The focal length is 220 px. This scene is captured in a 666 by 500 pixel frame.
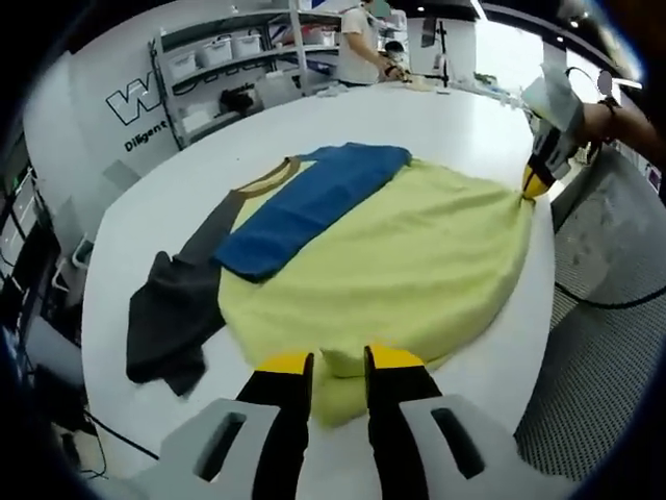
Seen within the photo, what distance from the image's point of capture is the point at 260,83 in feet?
5.398

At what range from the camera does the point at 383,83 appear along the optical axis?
1357 mm

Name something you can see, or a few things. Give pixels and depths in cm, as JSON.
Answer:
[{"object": "collar", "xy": [265, 179], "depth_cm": 33.2}, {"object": "white table", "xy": [156, 197], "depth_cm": 40.7}]

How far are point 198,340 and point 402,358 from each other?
170mm

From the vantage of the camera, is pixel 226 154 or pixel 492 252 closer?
pixel 492 252

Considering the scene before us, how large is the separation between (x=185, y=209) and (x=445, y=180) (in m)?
0.430

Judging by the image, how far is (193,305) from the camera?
0.575 ft

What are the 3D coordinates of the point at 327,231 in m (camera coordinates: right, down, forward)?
(-0.012, -0.019, 0.231)

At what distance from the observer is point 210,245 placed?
239 mm

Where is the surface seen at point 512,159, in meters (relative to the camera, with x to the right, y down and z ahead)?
(0.370, -0.191, 0.330)

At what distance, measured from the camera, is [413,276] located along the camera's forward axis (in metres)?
0.182

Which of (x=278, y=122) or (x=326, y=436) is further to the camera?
(x=278, y=122)

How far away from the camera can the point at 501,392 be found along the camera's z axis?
3.98 inches

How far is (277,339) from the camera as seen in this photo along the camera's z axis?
156mm

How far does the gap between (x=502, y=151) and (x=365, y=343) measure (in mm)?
498

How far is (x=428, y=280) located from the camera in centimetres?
17.6

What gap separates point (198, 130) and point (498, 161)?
211.1 centimetres

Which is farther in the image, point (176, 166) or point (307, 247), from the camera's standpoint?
point (176, 166)
